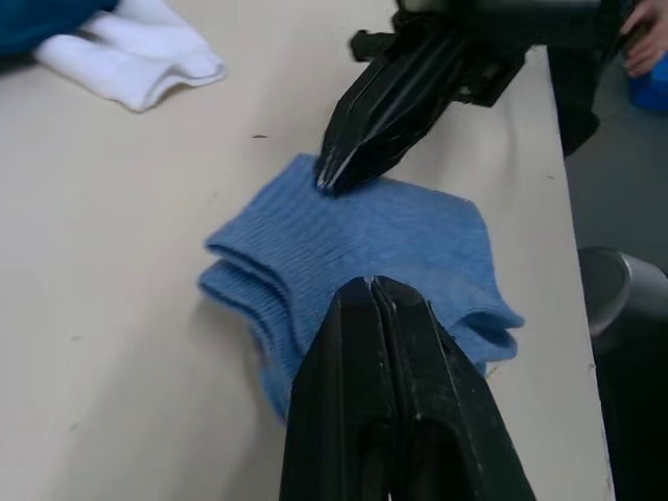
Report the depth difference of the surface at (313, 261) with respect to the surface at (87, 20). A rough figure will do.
roughly -111 mm
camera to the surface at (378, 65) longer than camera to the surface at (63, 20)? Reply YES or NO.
NO
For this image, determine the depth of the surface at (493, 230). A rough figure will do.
roughly 189 mm
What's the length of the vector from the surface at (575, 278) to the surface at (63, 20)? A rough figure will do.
roughly 290 mm
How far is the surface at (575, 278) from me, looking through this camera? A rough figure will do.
roughly 179 mm
